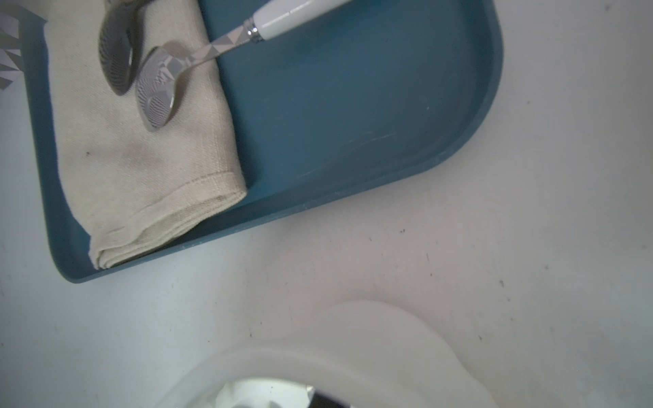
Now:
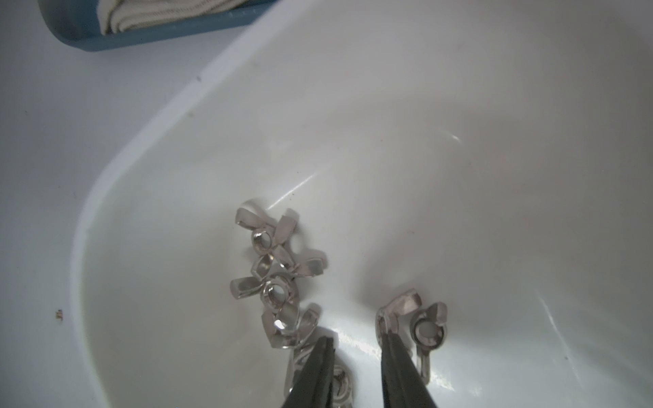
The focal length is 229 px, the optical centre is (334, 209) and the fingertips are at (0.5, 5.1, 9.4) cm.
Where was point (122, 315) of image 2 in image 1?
out of view
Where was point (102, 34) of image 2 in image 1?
[97, 268]
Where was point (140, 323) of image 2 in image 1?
out of view
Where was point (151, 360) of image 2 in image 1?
out of view
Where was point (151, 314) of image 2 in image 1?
out of view
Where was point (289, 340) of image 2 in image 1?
out of view
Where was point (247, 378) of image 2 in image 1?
out of view
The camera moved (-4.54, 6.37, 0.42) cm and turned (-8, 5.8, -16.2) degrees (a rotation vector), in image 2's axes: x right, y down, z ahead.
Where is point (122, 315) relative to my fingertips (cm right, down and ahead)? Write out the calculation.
In image 1: out of view, so can't triangulate
Depth ≈ 7.9 cm
Right of the camera ≈ -7.4 cm
Down from the camera ≈ 3.4 cm
From the fingertips = (right, down, depth) − fingertips = (-7.4, 3.4, 7.9) − (0.5, 5.1, 9.4) = (-7.9, -1.7, -1.5) cm
Between the fingers? no
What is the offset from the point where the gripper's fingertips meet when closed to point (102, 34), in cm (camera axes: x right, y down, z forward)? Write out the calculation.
In image 1: (97, 268)
Lens distortion: small, but non-square pixels can throw off triangulation
Depth ≈ 13.5 cm
Right of the camera ≈ -13.7 cm
Down from the camera ≈ -9.7 cm
From the fingertips = (right, down, depth) − fingertips = (-13.7, -9.7, 13.5) − (0.5, 5.1, 9.4) = (-14.2, -14.8, 4.1) cm
Between the fingers? no
